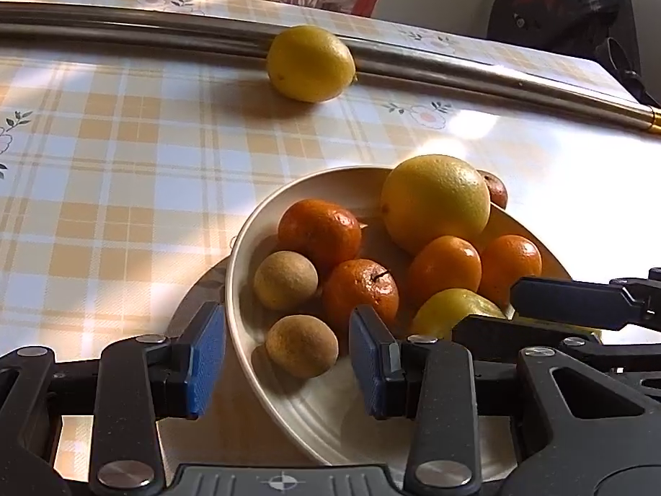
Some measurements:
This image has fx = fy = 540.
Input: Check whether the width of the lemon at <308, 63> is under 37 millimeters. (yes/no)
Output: No
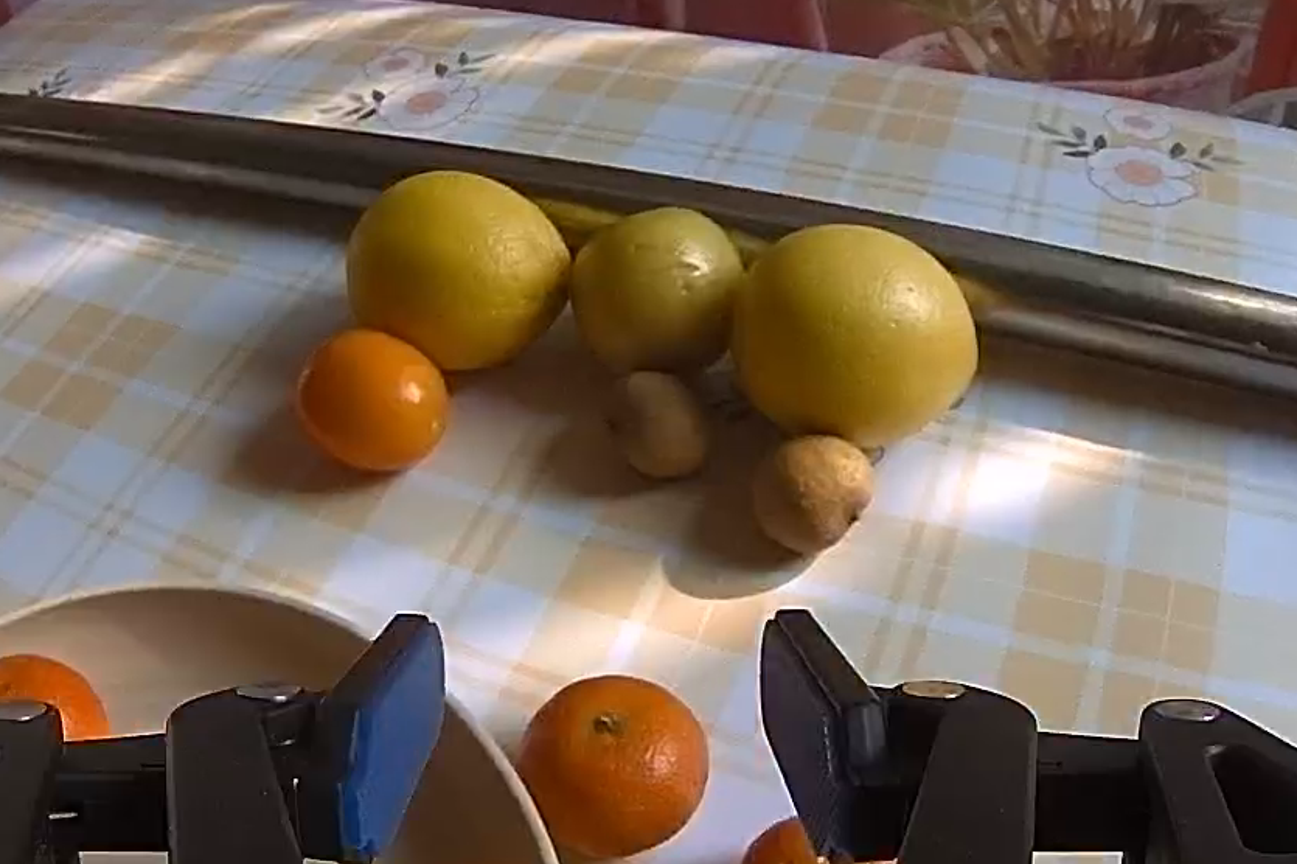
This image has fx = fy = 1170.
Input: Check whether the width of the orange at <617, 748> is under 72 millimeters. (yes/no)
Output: Yes
